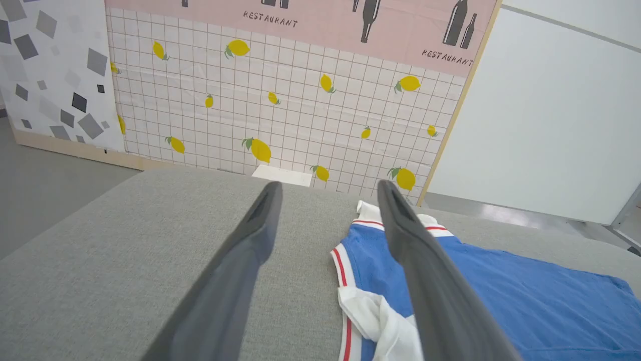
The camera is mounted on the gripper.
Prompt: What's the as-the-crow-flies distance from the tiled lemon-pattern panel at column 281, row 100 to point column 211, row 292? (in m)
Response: 0.880 meters

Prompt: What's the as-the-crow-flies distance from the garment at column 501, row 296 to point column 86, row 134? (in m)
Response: 1.456 meters

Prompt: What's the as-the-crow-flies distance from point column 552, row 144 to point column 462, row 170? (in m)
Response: 0.398 meters

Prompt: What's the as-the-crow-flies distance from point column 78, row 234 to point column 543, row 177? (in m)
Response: 1.614 meters

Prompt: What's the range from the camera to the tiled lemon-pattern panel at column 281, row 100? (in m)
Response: 0.885 meters

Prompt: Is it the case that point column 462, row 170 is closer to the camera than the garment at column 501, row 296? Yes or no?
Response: no

